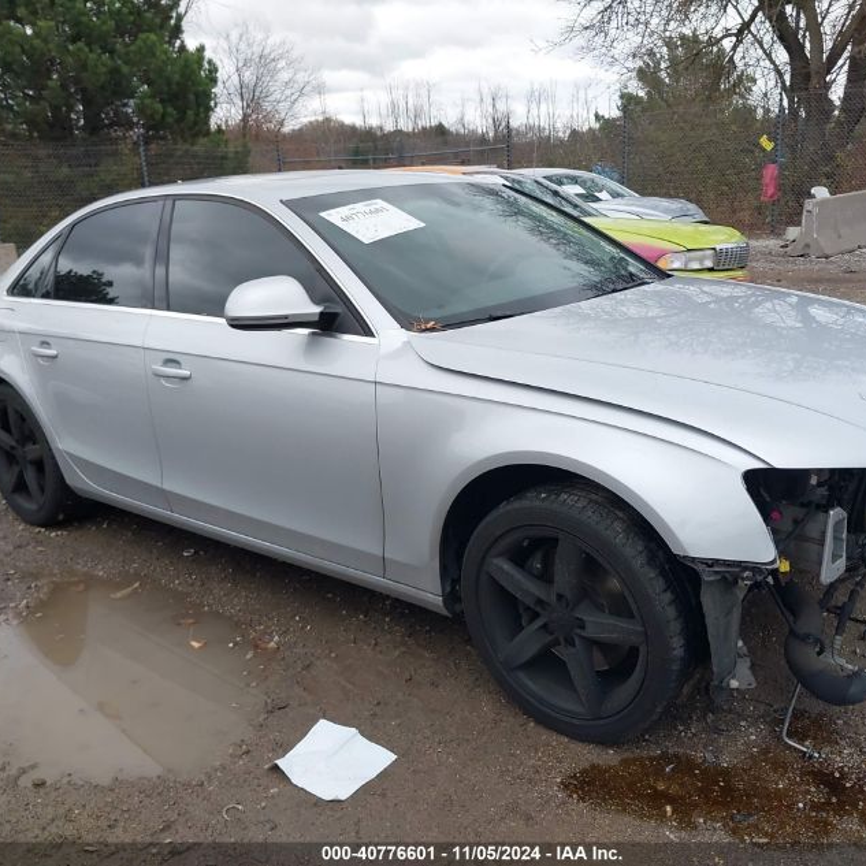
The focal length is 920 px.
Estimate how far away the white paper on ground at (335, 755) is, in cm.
277.3
